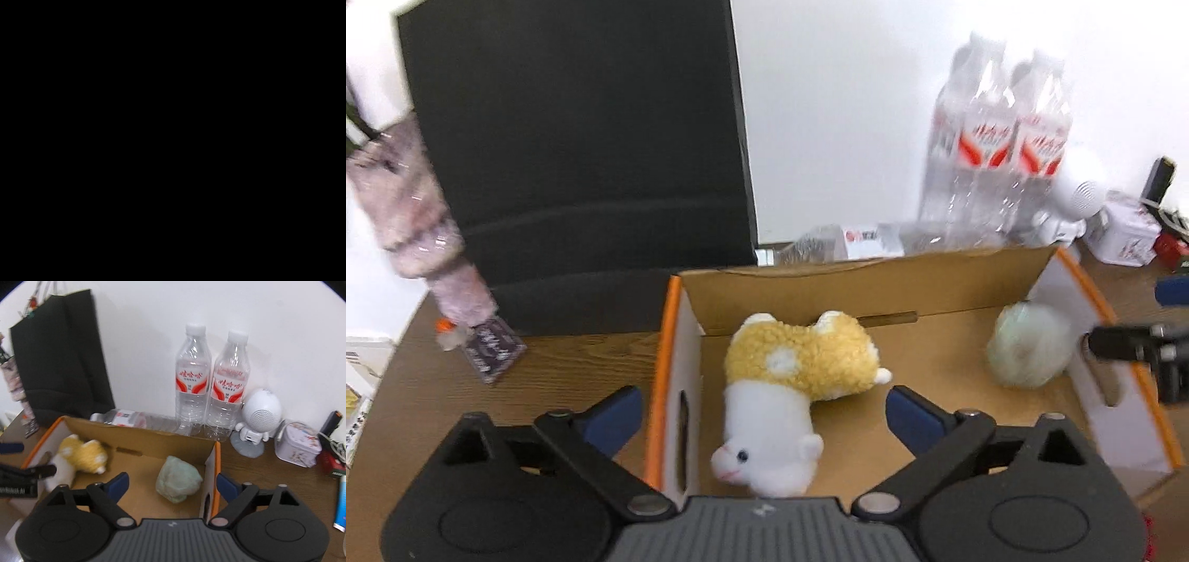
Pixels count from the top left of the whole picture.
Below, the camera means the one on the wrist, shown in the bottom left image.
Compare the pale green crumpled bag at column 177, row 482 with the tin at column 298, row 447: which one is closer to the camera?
It looks like the pale green crumpled bag is nearer.
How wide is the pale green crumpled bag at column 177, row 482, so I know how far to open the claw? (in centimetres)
Approximately 6.3 cm.
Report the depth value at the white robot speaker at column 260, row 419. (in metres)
About 0.253 m.
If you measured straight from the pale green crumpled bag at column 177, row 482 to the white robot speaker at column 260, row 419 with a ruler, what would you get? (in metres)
Around 0.175 m.
